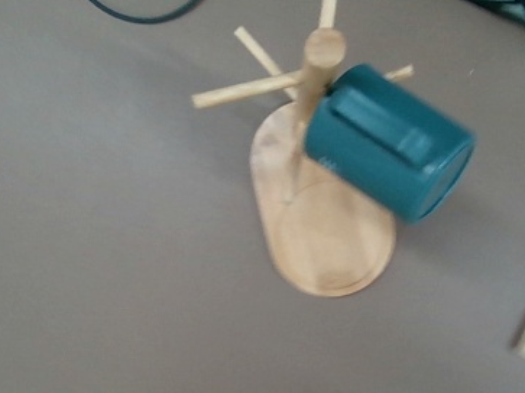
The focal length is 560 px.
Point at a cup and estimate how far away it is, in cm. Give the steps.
Location: (388, 139)
Edge pixels: (358, 188), (417, 99)
Span in pixels = sqrt((417 - 358)**2 + (188 - 99)**2) = 107 px
True span ~ 7.2 cm
Distance = focal length * true span / span in pixels = 560 * 7.2 / 107 = 37.7 cm
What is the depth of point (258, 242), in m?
0.631
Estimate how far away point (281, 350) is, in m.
0.640
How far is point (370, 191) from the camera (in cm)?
40.4
